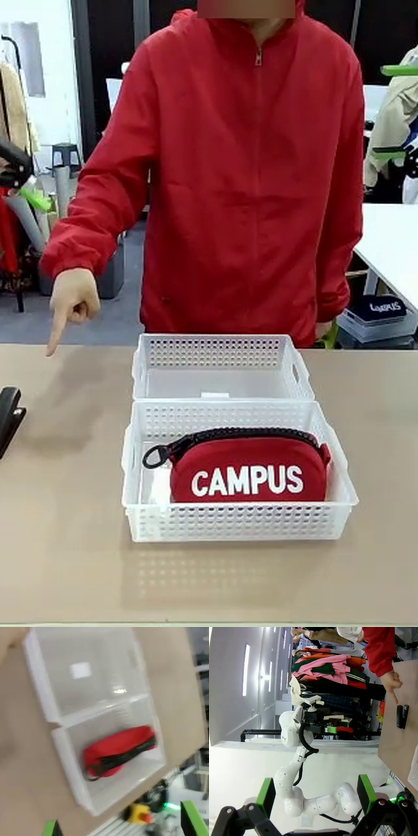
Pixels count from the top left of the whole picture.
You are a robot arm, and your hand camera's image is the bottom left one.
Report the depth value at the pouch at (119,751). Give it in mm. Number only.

535

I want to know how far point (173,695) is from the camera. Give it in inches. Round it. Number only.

33

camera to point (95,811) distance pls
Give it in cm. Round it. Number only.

47

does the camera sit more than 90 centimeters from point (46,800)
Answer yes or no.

No.

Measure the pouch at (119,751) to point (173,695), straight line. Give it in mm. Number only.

419

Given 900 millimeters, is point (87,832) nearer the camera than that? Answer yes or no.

Yes.

